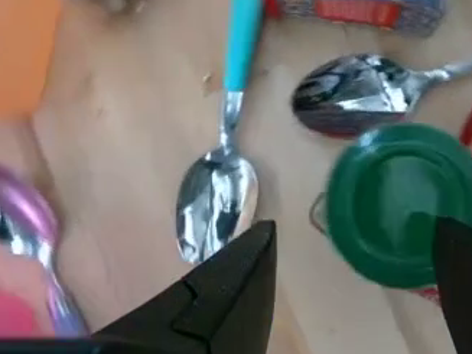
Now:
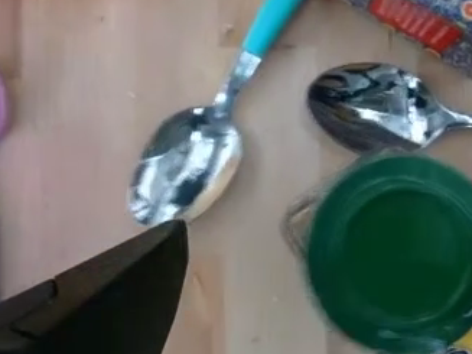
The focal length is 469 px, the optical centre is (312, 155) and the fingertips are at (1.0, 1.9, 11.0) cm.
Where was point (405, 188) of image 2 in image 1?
[385, 153]
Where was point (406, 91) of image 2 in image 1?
[375, 71]
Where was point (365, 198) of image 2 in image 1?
[358, 173]
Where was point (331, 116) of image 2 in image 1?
[319, 117]
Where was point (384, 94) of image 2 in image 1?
[356, 82]
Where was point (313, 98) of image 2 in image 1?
[299, 109]
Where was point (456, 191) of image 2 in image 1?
[428, 140]
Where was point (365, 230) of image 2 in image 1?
[369, 193]
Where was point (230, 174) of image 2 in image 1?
[254, 196]
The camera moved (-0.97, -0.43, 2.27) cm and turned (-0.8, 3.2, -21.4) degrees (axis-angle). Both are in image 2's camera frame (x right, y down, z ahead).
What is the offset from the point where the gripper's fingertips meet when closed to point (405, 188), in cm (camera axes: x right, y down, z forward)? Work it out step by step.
In image 1: (385, 153)
Lens distortion: small
Without the rotation = (385, 153) rotated by (0.8, -3.2, 21.4) degrees = (356, 168)
Disparity in x = 356 − 405 = -49 px
Pixels from centre = 356 − 312 = 44 px
Depth = (focal length × move right − pixels from centre × move ahead) ÷ disparity = (469 × (-0.97) − 44 × 2.27) ÷ (-49) = (-454.93 − 99.88) ÷ (-49) = -554.81 ÷ (-49) = 11.3 cm
Right of the camera = (x − centre x) × depth ÷ focal length = (405 − 312) × 11.3 ÷ 469 = 2.2 cm
Down from the camera = (y − centre y) × depth ÷ focal length = (188 − 155) × 11.3 ÷ 469 = 0.8 cm
From the fingertips = (right, down, depth) − fingertips = (2.2, 0.8, 11.3) − (1.0, 1.9, 11.0) = (1.2, -1.1, 0.3) cm
Between the fingers? maybe
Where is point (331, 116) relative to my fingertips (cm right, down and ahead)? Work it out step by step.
In image 1: (319, 117)
Lens distortion: small
Without the rotation = (319, 117) rotated by (0.8, -3.2, 21.4) degrees = (308, 111)
Disparity in x = 308 − 331 = -23 px
Pixels from centre = 308 − 312 = -4 px
Depth = (focal length × move right − pixels from centre × move ahead) ÷ disparity = (469 × (-0.97) − (-4) × 2.27) ÷ (-23) = (-454.93 − (-9.08)) ÷ (-23) = -445.85 ÷ (-23) = 19.4 cm
Right of the camera = (x − centre x) × depth ÷ focal length = (331 − 312) × 19.4 ÷ 469 = 0.8 cm
Down from the camera = (y − centre y) × depth ÷ focal length = (116 − 155) × 19.4 ÷ 469 = -1.6 cm
From the fingertips = (right, down, depth) − fingertips = (0.8, -1.6, 19.4) − (1.0, 1.9, 11.0) = (-0.2, -3.5, 8.4) cm
Between the fingers? no
